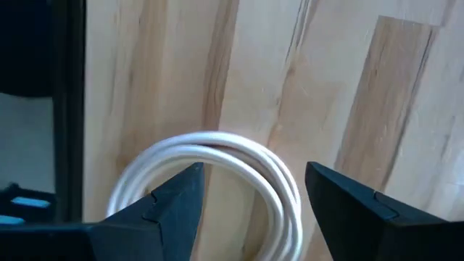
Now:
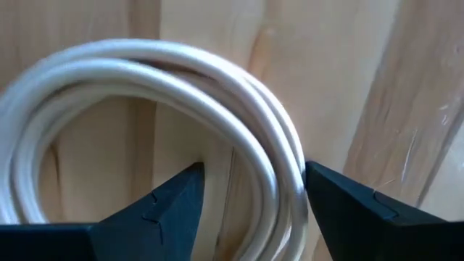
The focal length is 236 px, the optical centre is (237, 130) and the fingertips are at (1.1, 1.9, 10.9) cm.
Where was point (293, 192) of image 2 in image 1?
[292, 217]
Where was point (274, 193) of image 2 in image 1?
[281, 214]
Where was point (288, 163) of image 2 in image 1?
[288, 198]
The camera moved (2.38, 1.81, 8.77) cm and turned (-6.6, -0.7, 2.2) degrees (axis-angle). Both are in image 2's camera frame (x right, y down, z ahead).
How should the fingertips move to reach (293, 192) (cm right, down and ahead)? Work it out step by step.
In image 1: (292, 217)
Lens distortion: small
Without the rotation = (292, 217) rotated by (6.6, 0.7, -2.2) degrees = (296, 185)
Parallax in y = 185 - 192 = -7 px, too small to triangulate
Estimated depth: about 9.5 cm
Right of the camera = (x - centre x) * depth / focal length = (293 - 237) * 9.5 / 236 = 2.3 cm
Down from the camera = (y - centre y) * depth / focal length = (192 - 130) * 9.5 / 236 = 2.5 cm
Offset = (right, down, depth) - fingertips = (2.3, 2.5, 9.5) - (1.1, 1.9, 10.9) = (1.2, 0.6, -1.4) cm
Would closing now pinch that exact spot? yes
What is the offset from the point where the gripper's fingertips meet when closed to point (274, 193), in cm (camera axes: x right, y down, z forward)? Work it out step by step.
In image 1: (281, 214)
Lens distortion: small, but there's too little parallax to triangulate reliably
Estimated depth: about 9.5 cm
Right of the camera = (x - centre x) * depth / focal length = (274 - 237) * 9.5 / 236 = 1.5 cm
Down from the camera = (y - centre y) * depth / focal length = (193 - 130) * 9.5 / 236 = 2.5 cm
Offset = (right, down, depth) - fingertips = (1.5, 2.5, 9.5) - (1.1, 1.9, 10.9) = (0.4, 0.6, -1.4) cm
Would closing now pinch that exact spot? yes
